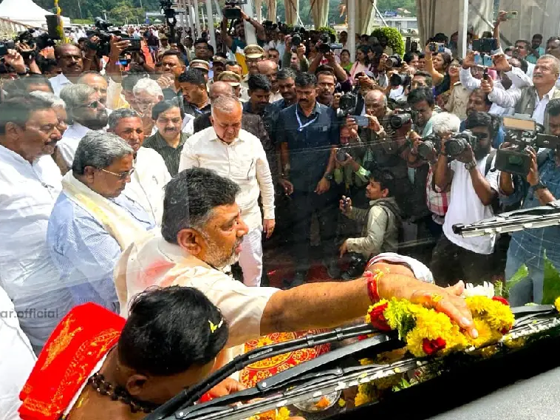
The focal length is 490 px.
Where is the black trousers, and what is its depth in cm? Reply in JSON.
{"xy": [304, 226], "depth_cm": 347.2}
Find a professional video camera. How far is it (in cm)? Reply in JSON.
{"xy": [520, 143], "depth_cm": 227.1}
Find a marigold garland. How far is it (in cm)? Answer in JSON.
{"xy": [440, 326], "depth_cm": 112.9}
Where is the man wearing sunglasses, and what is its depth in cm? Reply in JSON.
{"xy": [95, 219], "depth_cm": 191.1}
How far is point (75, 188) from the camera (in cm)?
194.0
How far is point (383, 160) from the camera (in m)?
3.194
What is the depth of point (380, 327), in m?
1.200
